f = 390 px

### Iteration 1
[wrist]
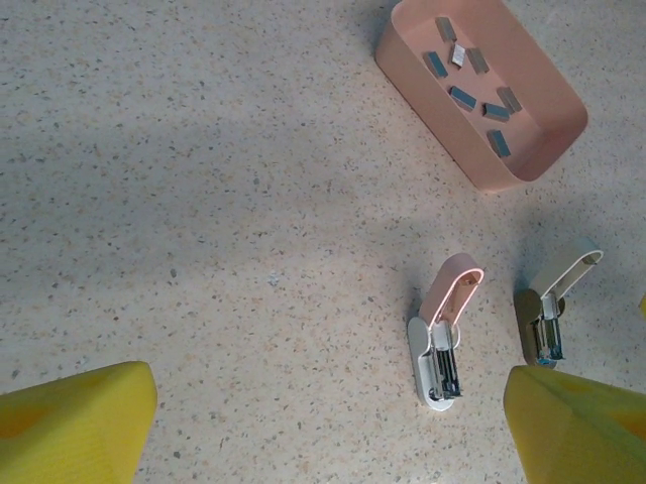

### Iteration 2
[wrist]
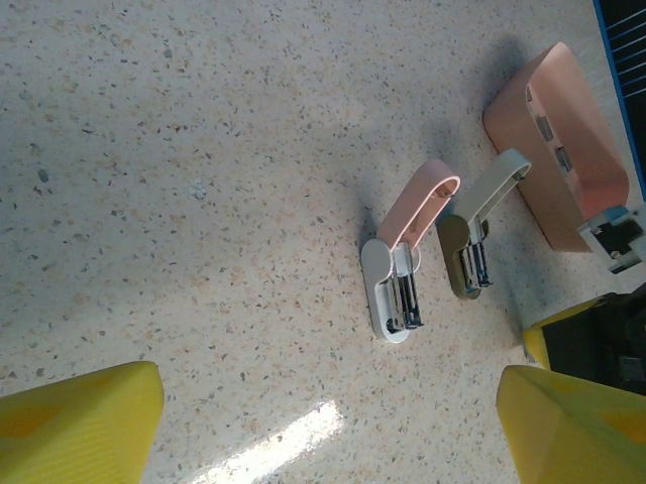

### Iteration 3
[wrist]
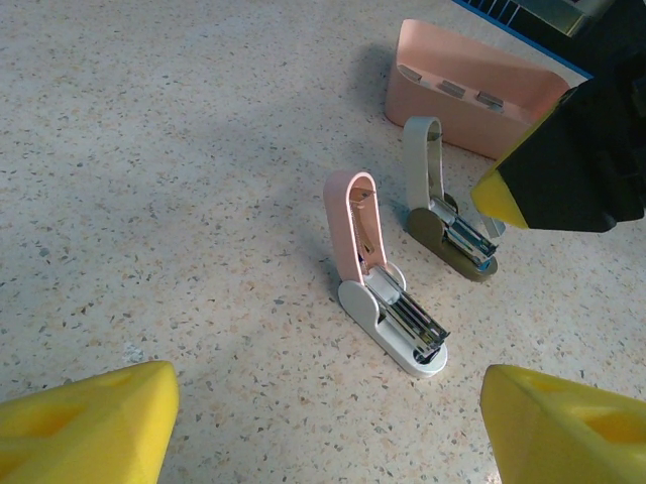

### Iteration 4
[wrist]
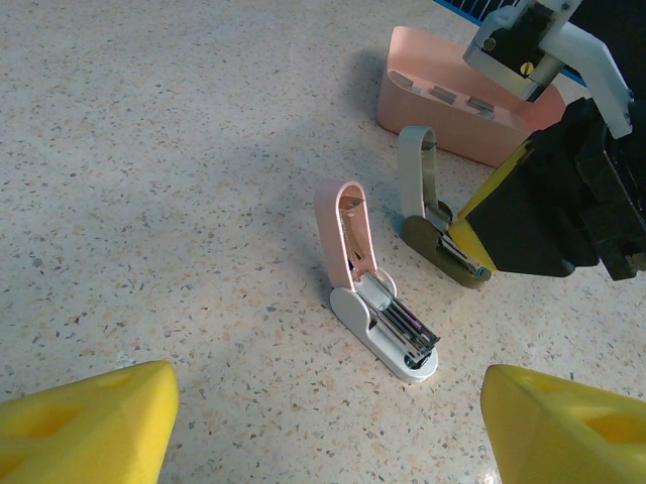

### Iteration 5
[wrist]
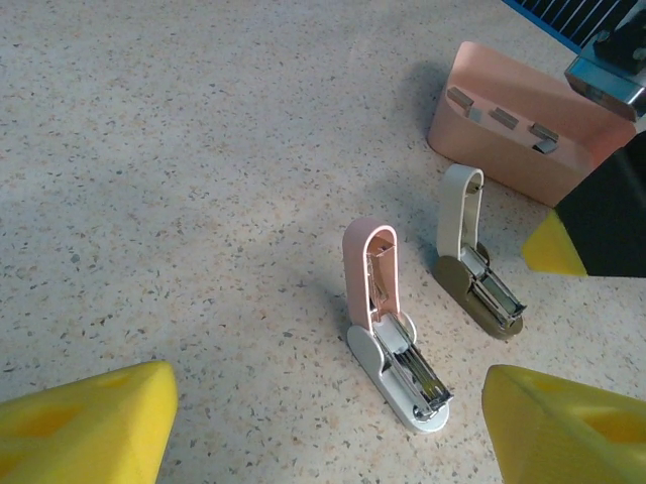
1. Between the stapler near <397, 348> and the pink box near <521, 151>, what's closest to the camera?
The closer one is the stapler.
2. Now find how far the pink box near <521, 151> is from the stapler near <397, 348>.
Approximately 19 centimeters.
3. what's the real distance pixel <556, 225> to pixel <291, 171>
It comes to 17 centimeters.
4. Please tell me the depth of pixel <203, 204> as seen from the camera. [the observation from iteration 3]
The depth is 24 centimeters.
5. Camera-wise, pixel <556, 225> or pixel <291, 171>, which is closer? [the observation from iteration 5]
Pixel <556, 225> is nearer the lens.
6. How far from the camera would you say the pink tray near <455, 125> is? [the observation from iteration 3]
It's roughly 33 centimeters from the lens.
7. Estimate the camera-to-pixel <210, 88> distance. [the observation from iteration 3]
About 31 centimeters.
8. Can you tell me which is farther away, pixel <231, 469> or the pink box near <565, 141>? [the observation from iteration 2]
That would be the pink box near <565, 141>.
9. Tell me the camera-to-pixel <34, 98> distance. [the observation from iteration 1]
Around 25 centimeters.
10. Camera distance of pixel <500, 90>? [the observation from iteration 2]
The camera is 38 centimeters from pixel <500, 90>.
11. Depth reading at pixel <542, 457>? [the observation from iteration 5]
Estimated at 7 centimeters.
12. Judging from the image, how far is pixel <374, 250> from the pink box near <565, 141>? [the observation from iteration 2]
The distance is about 33 centimeters.
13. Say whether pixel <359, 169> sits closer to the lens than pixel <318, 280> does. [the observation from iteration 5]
No
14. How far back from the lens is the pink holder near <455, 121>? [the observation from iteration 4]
32 centimeters from the camera.
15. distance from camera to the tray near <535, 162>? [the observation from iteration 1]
Close to 35 centimeters.
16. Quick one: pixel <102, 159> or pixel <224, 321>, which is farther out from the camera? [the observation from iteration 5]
I think pixel <102, 159>.
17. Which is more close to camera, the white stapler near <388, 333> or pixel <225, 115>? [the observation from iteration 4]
The white stapler near <388, 333> is closer to the camera.
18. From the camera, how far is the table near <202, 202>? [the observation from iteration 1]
The camera is 26 centimeters from the table near <202, 202>.
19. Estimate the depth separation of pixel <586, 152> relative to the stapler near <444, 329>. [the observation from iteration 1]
Estimated 13 centimeters.
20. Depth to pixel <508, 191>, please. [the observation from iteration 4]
Roughly 19 centimeters from the viewpoint.
